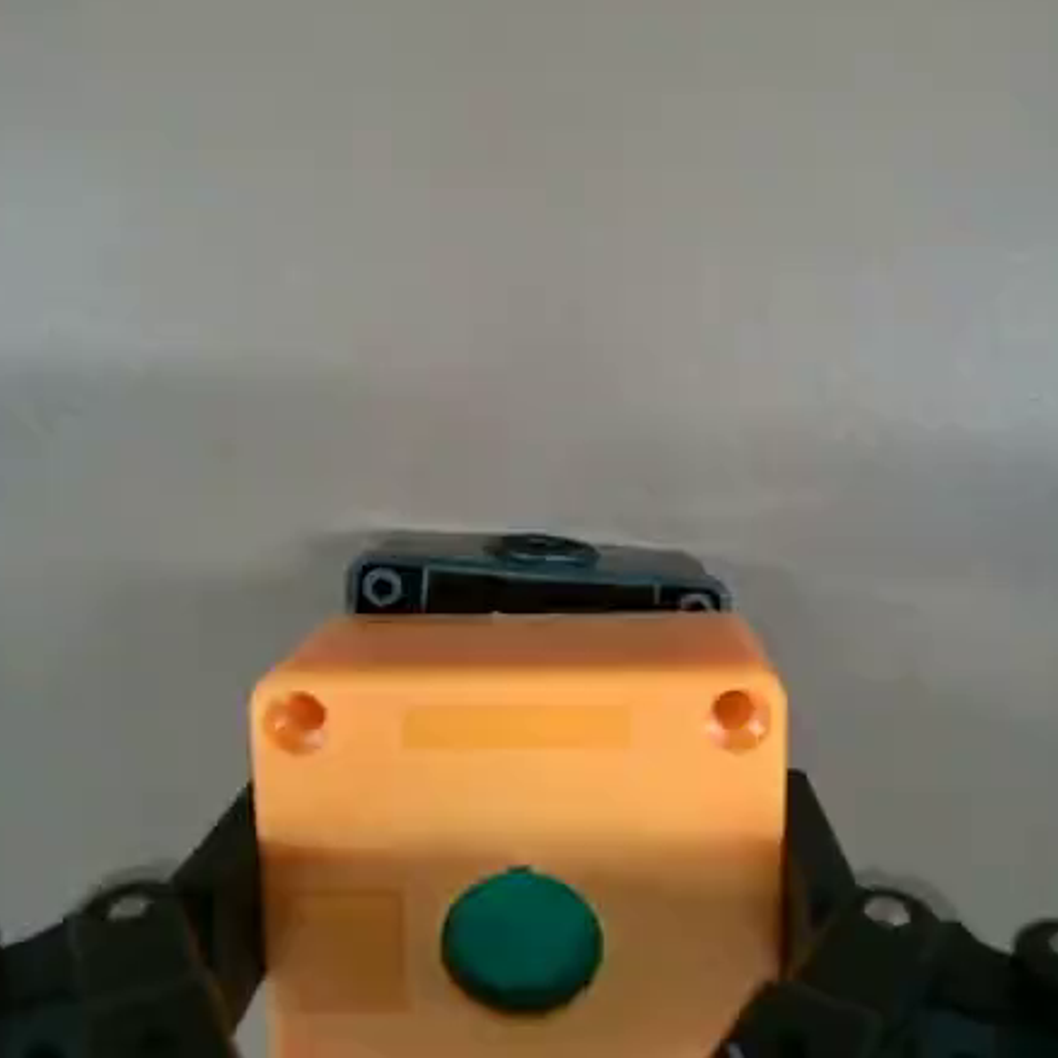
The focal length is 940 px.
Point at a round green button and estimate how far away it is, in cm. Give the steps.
Position in the image: (522, 936)
Edge pixels: (468, 889), (573, 995)
Span in the image = √((573 - 468)² + (995 - 889)²) = 149 px
Real span ≈ 2.0 cm
Distance from the camera = focal length · real span / span in the image = 940 · 2.0 / 149 = 12.6 cm
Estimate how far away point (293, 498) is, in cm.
19.3
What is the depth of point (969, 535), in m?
0.202
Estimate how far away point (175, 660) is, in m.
0.195
